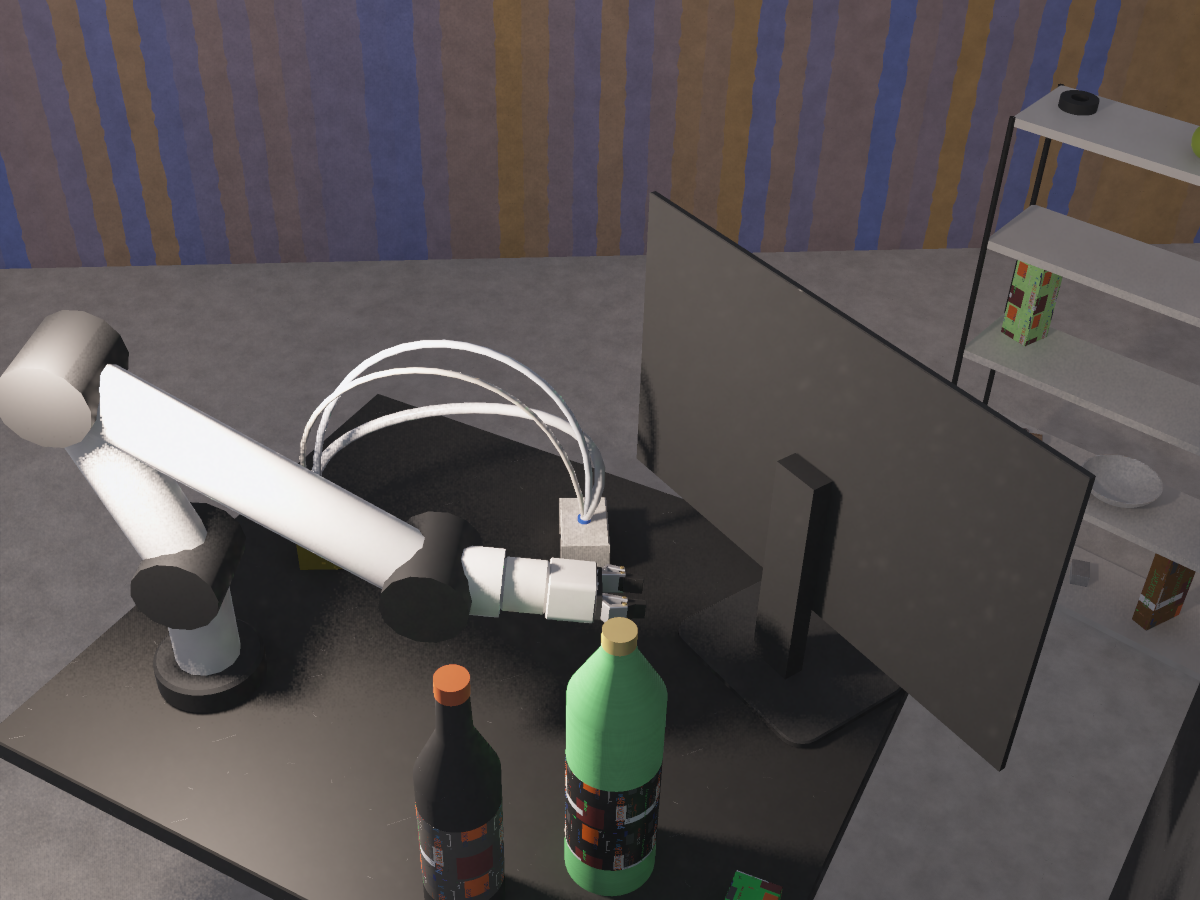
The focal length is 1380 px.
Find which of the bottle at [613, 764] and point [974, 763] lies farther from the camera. It's point [974, 763].
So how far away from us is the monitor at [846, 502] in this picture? 136 centimetres from the camera.
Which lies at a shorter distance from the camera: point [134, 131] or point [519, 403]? Should be point [519, 403].
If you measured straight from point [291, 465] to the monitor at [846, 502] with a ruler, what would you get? Straight line: 54 centimetres.
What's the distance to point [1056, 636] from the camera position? It's about 282 centimetres away.
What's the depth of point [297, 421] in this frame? Depth: 334 centimetres.
